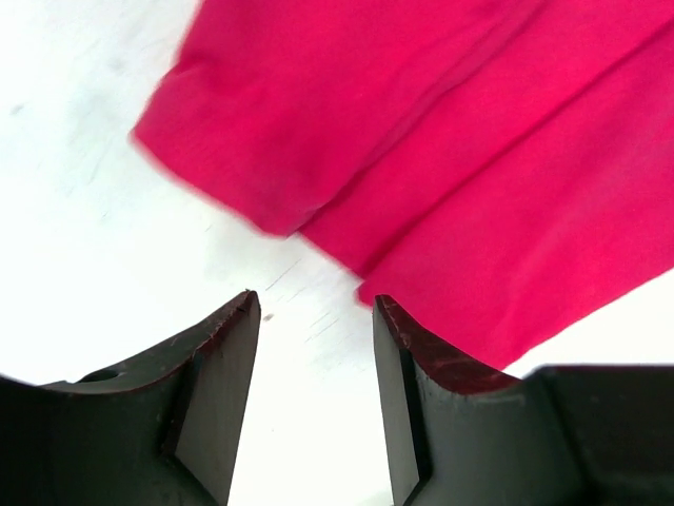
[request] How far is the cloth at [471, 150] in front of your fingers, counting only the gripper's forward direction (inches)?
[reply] The gripper's remaining advance to be level with the cloth at [471, 150] is 2.7 in.
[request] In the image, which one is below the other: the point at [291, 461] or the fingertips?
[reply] The point at [291, 461] appears below the fingertips in the image.
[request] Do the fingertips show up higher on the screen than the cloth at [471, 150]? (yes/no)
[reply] No.
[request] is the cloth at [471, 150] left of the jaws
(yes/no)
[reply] no
